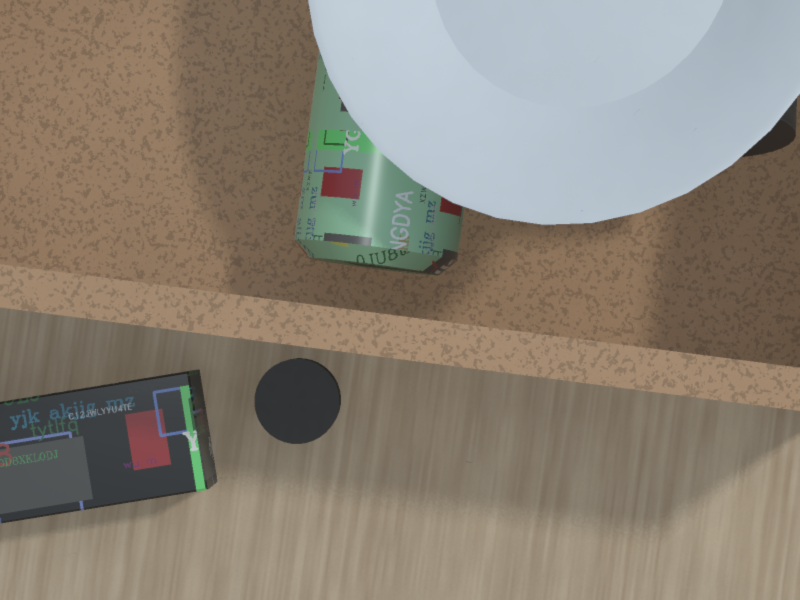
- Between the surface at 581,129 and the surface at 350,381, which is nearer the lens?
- The surface at 581,129.
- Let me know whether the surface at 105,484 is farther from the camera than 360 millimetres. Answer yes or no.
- Yes.
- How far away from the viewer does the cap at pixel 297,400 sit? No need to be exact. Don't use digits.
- Six hundred forty-four millimetres.
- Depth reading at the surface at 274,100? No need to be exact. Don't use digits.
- Six hundred sixty-one millimetres.
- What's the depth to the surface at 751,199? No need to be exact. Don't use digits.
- Six hundred sixty-one millimetres.
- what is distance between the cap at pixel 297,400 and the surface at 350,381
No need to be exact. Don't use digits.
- Twenty-eight millimetres.
